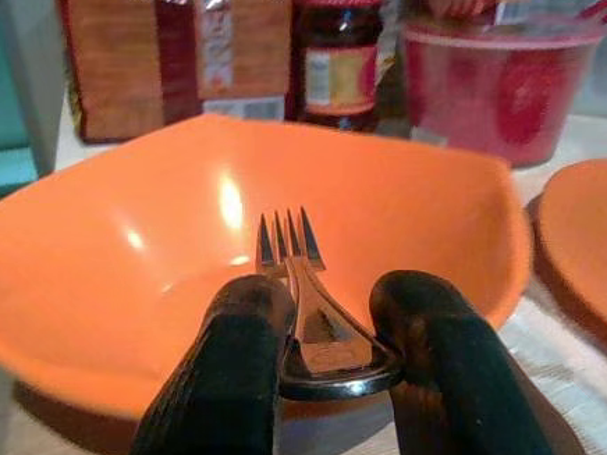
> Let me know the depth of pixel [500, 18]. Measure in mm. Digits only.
366
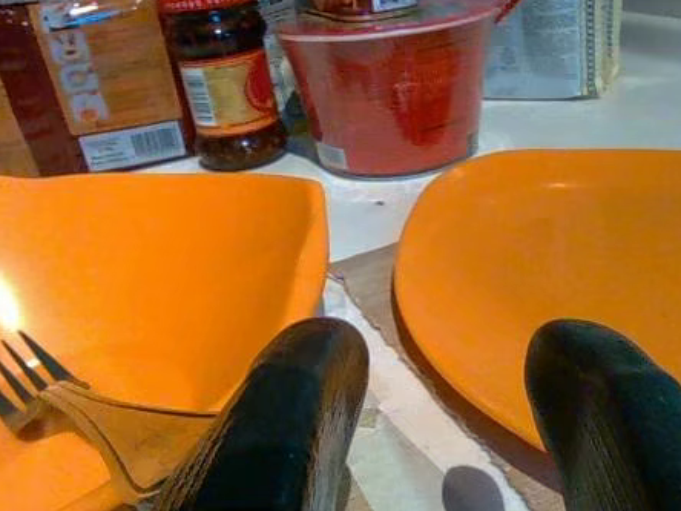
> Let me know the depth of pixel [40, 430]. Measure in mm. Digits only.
204
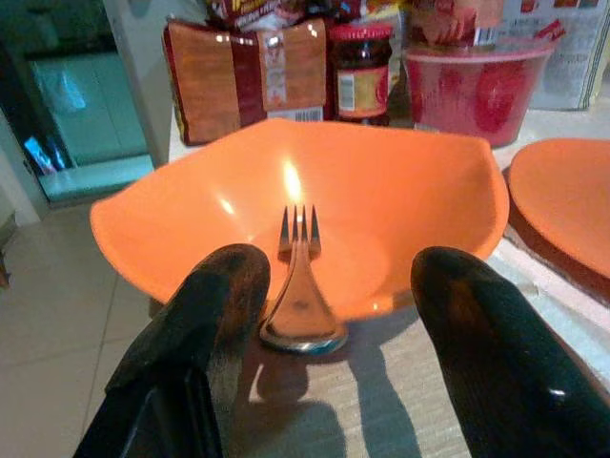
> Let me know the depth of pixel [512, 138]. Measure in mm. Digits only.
366
